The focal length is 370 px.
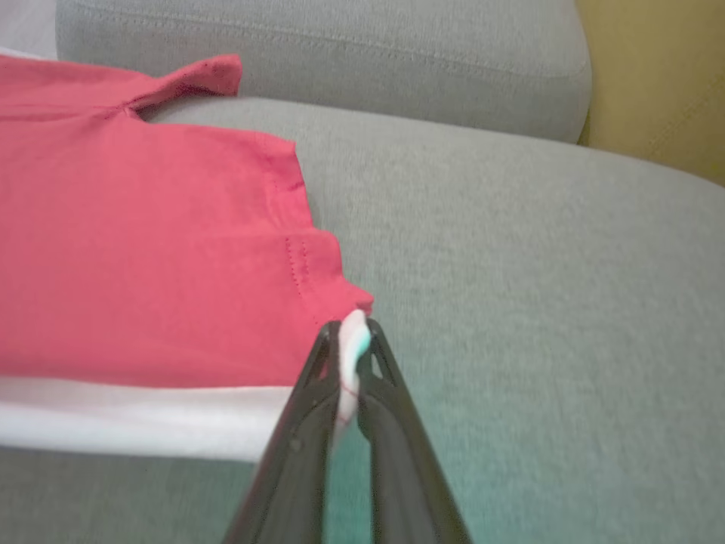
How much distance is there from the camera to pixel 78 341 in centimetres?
12.5

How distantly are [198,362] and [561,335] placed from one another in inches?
6.11

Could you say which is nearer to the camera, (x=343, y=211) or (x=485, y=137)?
(x=343, y=211)

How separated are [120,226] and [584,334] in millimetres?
212

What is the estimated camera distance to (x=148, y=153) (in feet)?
0.595

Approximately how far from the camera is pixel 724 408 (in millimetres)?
168

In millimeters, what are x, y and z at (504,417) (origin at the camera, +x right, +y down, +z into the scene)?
(56, 58, 146)

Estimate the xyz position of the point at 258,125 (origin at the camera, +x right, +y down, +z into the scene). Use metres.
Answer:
(-0.062, -0.087, 0.226)

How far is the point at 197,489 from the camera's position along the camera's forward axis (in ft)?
0.374

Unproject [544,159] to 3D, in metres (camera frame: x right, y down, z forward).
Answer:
(0.118, -0.073, 0.253)

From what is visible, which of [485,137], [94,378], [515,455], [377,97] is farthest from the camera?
[377,97]

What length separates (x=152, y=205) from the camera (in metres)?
0.164

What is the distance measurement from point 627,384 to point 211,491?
0.577 ft

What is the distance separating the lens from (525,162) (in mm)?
246

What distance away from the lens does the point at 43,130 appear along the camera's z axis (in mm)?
184

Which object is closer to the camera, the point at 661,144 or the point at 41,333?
the point at 41,333

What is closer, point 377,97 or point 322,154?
point 322,154

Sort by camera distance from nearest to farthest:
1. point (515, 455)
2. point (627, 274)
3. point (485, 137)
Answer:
point (515, 455), point (627, 274), point (485, 137)

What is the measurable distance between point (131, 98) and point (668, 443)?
0.320 metres

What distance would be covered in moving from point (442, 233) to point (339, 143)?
0.269 ft

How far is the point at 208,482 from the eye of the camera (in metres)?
0.115

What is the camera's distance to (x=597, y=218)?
225 mm

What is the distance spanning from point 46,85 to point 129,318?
0.580 feet
